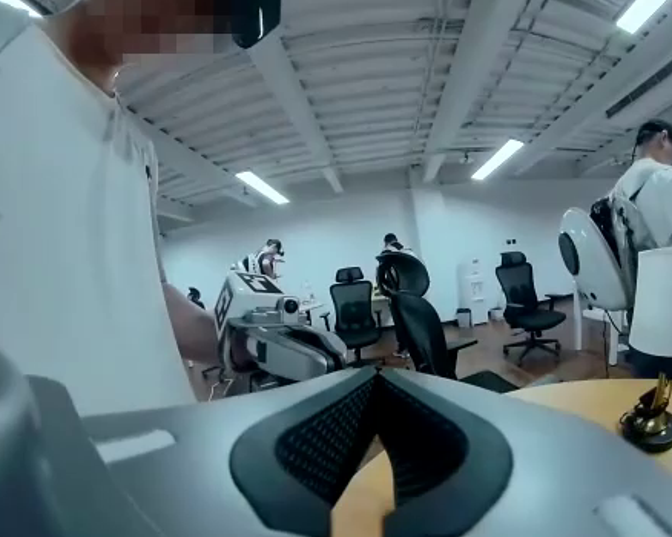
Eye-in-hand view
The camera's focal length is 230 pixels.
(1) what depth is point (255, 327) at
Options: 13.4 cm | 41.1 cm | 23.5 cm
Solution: 23.5 cm
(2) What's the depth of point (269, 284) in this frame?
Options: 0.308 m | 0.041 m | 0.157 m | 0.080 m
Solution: 0.308 m
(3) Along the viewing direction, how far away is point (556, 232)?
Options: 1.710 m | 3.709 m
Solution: 3.709 m
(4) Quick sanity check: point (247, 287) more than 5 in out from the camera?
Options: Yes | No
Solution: Yes
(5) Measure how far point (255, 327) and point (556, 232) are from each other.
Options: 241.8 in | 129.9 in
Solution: 241.8 in
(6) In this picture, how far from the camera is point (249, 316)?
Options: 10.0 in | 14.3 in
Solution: 10.0 in
